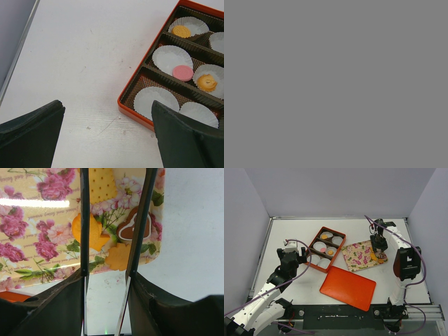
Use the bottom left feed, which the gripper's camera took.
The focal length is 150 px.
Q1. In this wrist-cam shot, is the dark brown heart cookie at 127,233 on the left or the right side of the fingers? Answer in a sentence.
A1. The dark brown heart cookie at 127,233 is positioned to the gripper's right.

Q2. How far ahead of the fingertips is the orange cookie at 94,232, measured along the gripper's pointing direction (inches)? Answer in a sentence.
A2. The along-axis distance from the fingertips to the orange cookie at 94,232 works out to 2.2 in.

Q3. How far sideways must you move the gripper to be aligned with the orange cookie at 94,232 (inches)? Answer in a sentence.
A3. The side-to-side move that centers the gripper on the orange cookie at 94,232 is 0.6 in left.

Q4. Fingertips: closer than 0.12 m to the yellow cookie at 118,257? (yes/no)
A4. Yes.

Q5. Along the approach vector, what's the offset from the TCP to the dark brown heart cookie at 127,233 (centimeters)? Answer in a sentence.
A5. Measured along the approach axis, the fingertips are short of the dark brown heart cookie at 127,233 by 6.4 cm.

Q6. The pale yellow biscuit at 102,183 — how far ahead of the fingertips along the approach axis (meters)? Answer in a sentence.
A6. The approach depth from the fingertips to the pale yellow biscuit at 102,183 is about 0.073 m.

